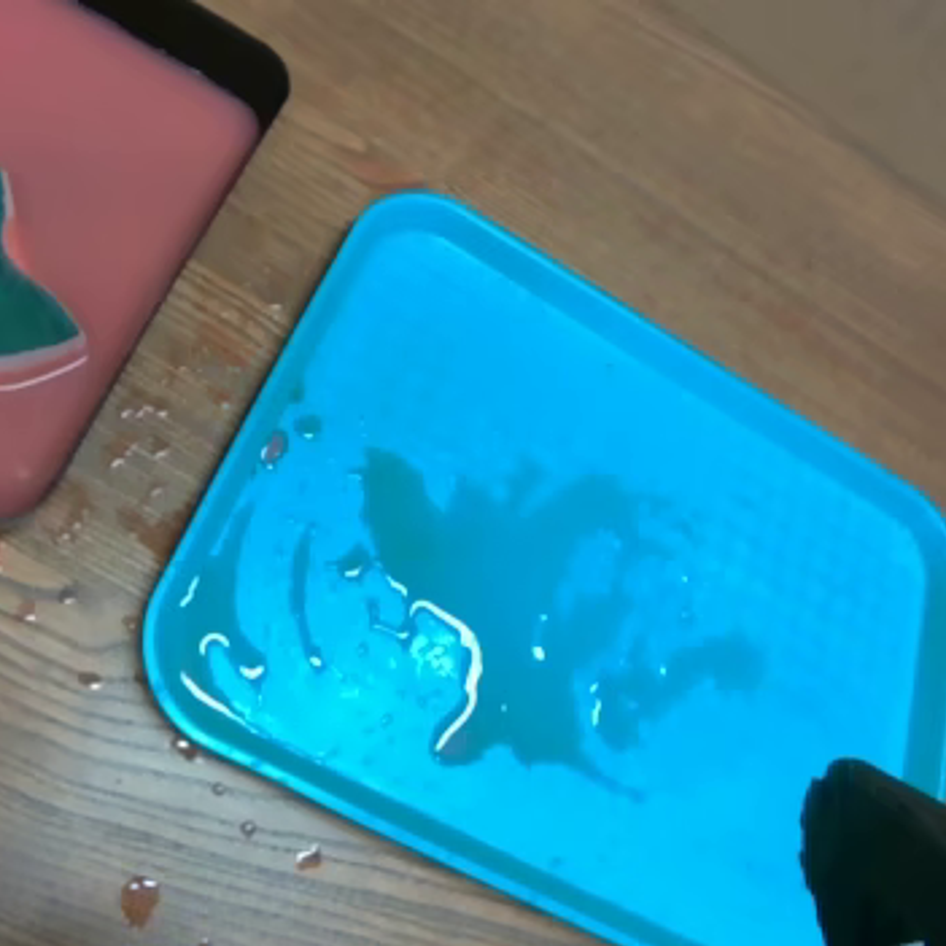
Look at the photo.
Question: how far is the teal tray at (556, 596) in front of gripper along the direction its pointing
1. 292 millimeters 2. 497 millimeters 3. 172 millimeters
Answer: 1.

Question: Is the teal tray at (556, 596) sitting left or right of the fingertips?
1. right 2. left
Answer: 1.

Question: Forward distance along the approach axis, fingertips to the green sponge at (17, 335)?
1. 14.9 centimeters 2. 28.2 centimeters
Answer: 2.

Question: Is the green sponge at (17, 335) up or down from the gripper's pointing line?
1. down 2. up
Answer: 1.

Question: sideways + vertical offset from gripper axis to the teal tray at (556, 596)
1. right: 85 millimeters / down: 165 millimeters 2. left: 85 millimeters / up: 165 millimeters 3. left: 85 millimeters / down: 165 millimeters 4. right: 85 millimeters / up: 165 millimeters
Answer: 1.

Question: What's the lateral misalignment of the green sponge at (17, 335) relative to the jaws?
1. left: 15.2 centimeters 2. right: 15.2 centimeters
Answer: 1.

